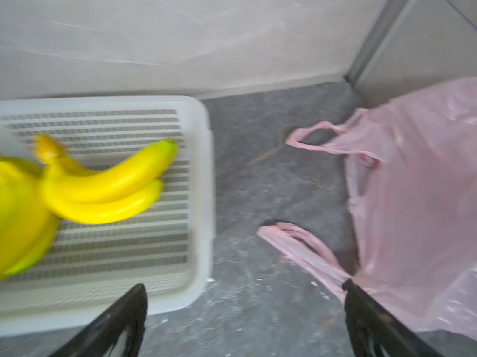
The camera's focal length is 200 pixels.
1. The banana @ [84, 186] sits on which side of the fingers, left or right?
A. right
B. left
B
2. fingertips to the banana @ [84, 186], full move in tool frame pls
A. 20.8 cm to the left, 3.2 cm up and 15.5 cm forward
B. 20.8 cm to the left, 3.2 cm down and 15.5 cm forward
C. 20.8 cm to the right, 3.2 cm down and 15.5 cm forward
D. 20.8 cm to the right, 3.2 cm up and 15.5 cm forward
B
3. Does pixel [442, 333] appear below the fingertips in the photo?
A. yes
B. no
A
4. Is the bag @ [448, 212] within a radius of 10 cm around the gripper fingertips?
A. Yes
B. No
B
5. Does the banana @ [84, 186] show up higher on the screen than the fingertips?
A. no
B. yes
B
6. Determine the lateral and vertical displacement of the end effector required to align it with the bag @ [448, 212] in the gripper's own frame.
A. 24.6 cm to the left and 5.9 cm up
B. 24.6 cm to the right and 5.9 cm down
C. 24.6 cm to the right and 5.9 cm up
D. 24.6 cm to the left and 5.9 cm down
B
